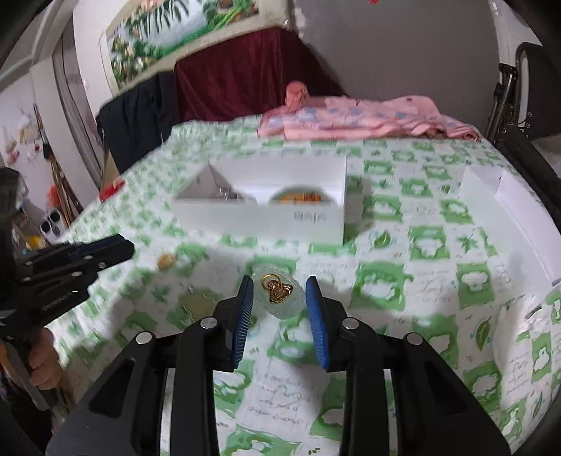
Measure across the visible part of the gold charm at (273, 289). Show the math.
Actual size ≈ 1.9 cm
Opposite edges: (261, 280), (286, 298)
Apparent size = √((286 - 261)² + (298 - 280)²) = 31 px
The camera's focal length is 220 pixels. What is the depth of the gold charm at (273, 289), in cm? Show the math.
Distance from the camera = focal length × actual size / apparent size = 220 × 1.9 / 31 = 13.5 cm
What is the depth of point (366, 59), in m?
0.507
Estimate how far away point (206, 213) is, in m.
0.210
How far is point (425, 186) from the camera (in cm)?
22.5
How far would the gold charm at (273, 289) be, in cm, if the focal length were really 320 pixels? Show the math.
Distance from the camera = focal length × actual size / apparent size = 320 × 1.9 / 31 = 19.6 cm
